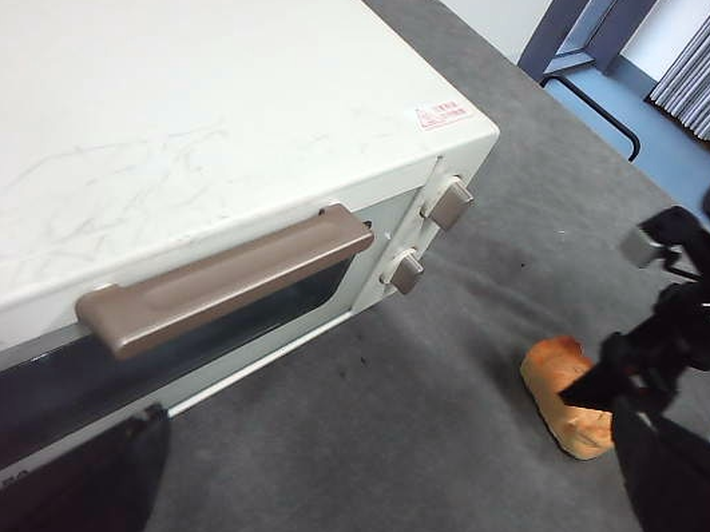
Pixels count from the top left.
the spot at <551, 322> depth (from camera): 24.0 inches.
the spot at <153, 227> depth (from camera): 9.6 inches.
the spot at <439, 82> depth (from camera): 16.0 inches.
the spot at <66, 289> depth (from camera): 8.8 inches.
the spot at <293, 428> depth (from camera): 17.2 inches.
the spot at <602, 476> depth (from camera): 19.8 inches.
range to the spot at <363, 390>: 18.8 inches.
